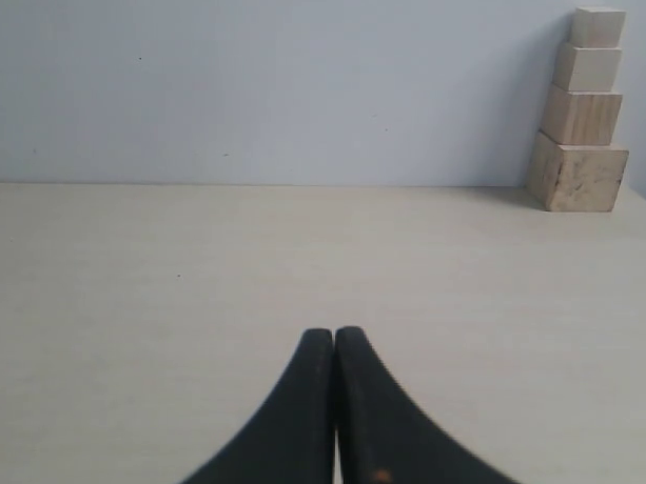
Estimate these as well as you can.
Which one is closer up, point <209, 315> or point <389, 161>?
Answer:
Point <209, 315>
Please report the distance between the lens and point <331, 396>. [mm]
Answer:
Approx. 97 mm
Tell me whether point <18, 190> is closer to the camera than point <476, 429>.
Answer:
Nope
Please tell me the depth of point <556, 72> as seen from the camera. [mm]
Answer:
Approx. 612 mm
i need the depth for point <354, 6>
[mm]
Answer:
Approx. 581 mm
